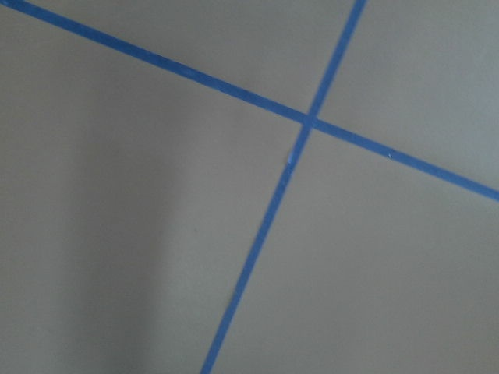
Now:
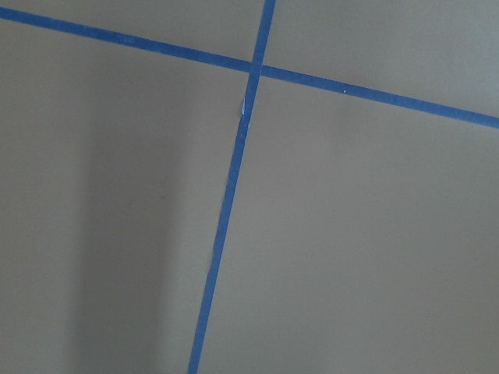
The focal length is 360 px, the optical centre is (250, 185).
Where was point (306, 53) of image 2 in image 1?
[359, 113]
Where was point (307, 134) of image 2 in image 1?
[347, 191]
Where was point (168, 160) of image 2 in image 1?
[207, 196]
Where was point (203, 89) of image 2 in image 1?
[253, 132]
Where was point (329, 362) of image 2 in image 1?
out of view
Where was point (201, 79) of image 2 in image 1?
[254, 122]
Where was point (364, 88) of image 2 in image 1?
[408, 156]
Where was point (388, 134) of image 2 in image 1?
[423, 203]
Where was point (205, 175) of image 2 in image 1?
[241, 215]
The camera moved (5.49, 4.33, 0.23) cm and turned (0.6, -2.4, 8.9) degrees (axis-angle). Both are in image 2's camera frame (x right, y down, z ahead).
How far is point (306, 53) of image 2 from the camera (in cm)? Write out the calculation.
Same point in image 1: (359, 113)
Lens distortion: small
Without the rotation = (359, 113) rotated by (-0.6, 2.4, -8.9) degrees = (363, 99)
Shift in x = 363 - 306 = 57 px
Pixels from centre = 363 - 250 = 113 px
Depth = (focal length * move right - pixels from centre * move ahead) / shift = (360 * 5.49 - 113 * 0.23) / 57 = (1976.4 - 25.99) / 57 = 1950.41 / 57 = 34.2 cm
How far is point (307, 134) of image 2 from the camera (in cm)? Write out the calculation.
Same point in image 1: (347, 191)
Lens distortion: small
Without the rotation = (347, 191) rotated by (-0.6, 2.4, -8.9) degrees = (363, 178)
Shift in x = 363 - 307 = 56 px
Pixels from centre = 363 - 250 = 113 px
Depth = (focal length * move right - pixels from centre * move ahead) / shift = (360 * 5.49 - 113 * 0.23) / 56 = (1976.4 - 25.99) / 56 = 1950.41 / 56 = 34.8 cm
